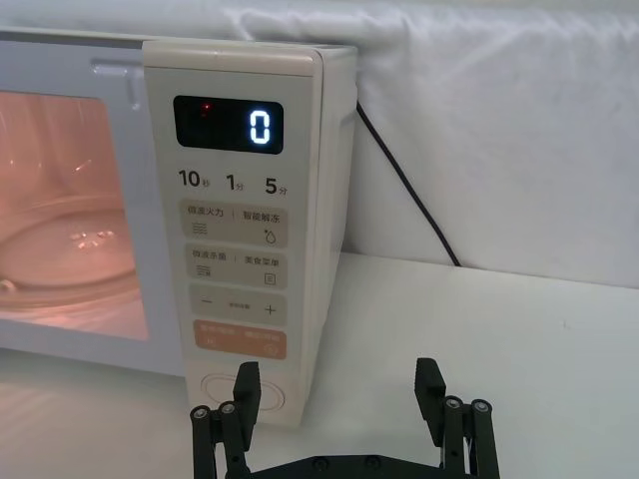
what depth is the orange button at <238, 344> at
Don't use digits.
Answer:
Ten inches.
Which is farther away in this picture, the control panel at <234, 230> or the spot at <564, 457>?
Answer:
The spot at <564, 457>.
Please tell me the depth of the spot at <74, 339> as seen from the camera. Don't use digits.
Answer:
Eleven inches.
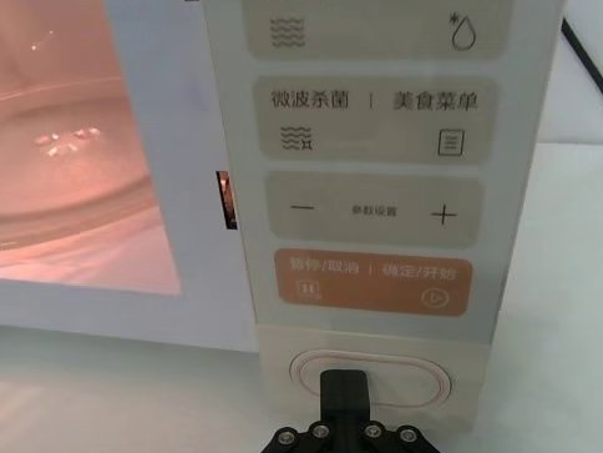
what depth is the button at <394, 379> at
Don't use digits.
Answer:
Seven inches.
Which is farther away in this picture, the spot at <591, 85> or the orange key at <375, 278>?
Answer:
The spot at <591, 85>.
Please tell me the depth of the spot at <403, 26> as seen from the camera. Don't use digits.
Answer:
Four inches.
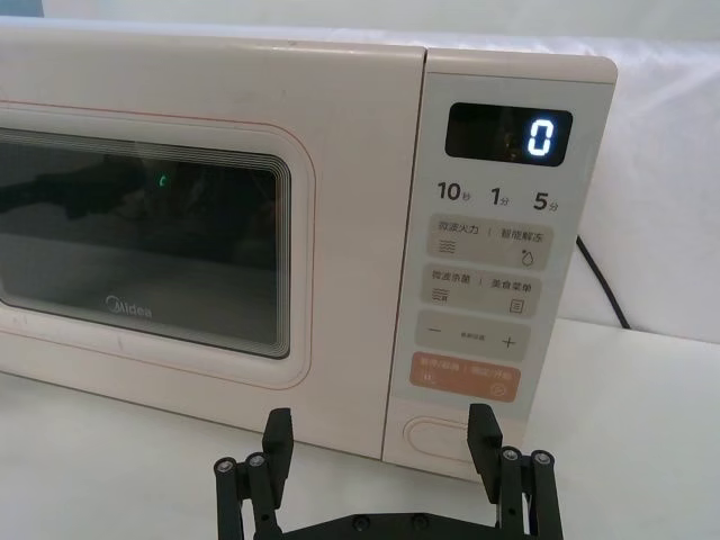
what depth is the display at <509, 135> at
Don't use digits.
Answer:
Eight inches.
Please tell me the depth of the spot at <225, 246> as seen from the camera. Don't use digits.
Answer:
Ten inches.
